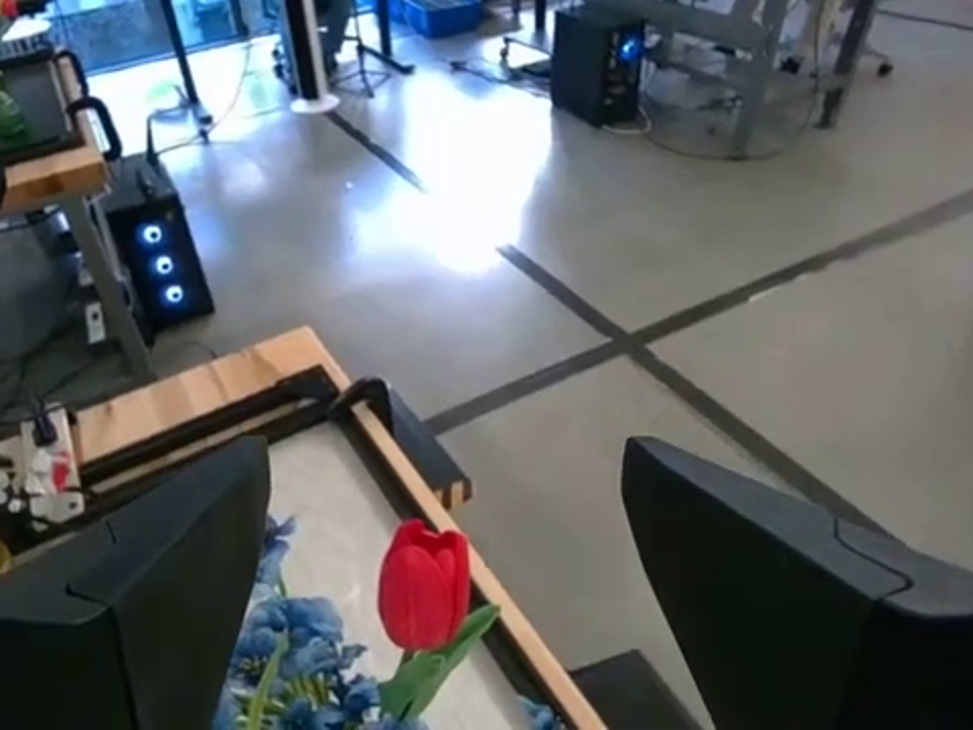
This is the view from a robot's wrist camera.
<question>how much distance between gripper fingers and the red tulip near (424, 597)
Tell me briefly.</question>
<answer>About 4.7 inches from the red tulip near (424, 597).</answer>
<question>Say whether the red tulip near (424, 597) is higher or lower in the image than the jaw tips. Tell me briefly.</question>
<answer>In the image, the red tulip near (424, 597) appears lower than the jaw tips.</answer>
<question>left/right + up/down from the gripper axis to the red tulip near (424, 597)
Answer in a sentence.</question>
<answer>Go 0.1 inches to the left and 3.6 inches down.</answer>
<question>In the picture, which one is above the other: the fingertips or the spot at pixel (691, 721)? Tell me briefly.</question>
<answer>In the picture, the fingertips are above the spot at pixel (691, 721).</answer>
